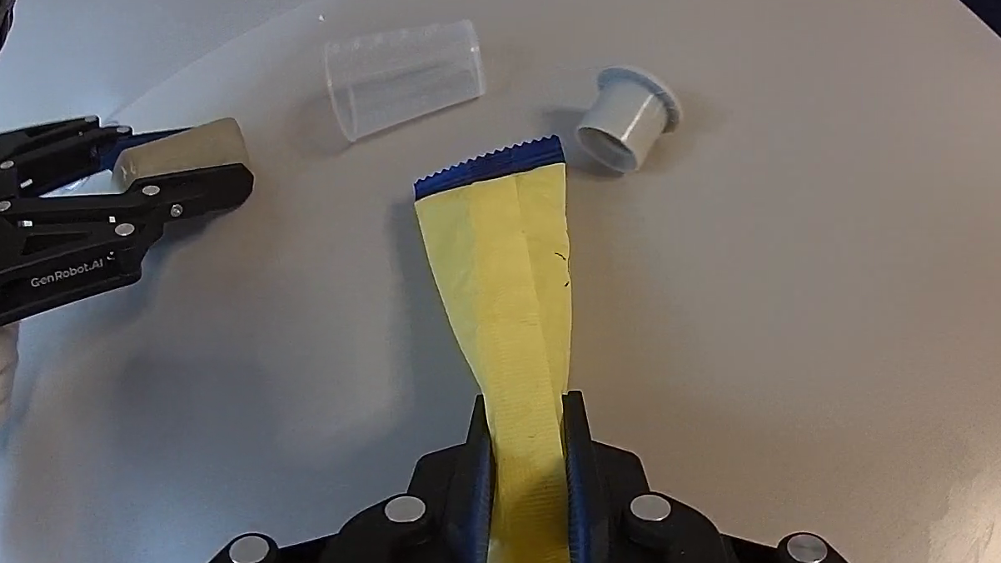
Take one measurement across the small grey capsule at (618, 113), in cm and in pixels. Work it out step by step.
Physical size ≈ 2.6 cm
Edge pixels: (596, 94), (654, 146)
Size in pixels = √((654 − 596)² + (146 − 94)²) = 78 px
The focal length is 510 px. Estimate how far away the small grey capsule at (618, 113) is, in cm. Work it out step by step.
Distance = focal length × physical size ÷ size in pixels = 510 × 2.6 ÷ 78 = 17.0 cm
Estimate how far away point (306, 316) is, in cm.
16.3
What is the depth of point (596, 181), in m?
0.171
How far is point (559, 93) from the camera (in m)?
0.193
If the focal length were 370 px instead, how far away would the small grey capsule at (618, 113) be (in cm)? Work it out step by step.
Distance = focal length × physical size ÷ size in pixels = 370 × 2.6 ÷ 78 = 12.3 cm
